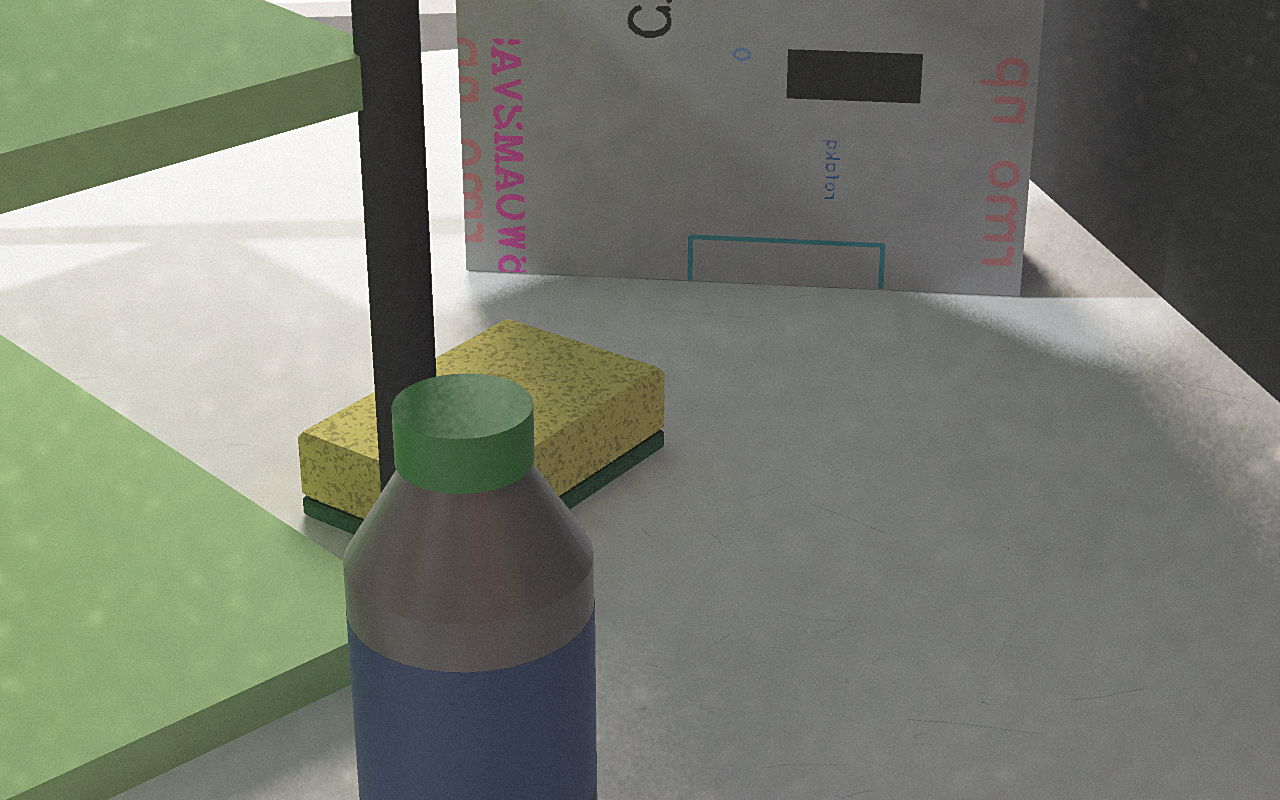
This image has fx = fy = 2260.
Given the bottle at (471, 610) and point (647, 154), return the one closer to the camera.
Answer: The bottle at (471, 610)
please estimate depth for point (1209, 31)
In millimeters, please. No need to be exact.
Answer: Approximately 758 mm
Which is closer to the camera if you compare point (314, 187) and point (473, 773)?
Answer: Point (473, 773)
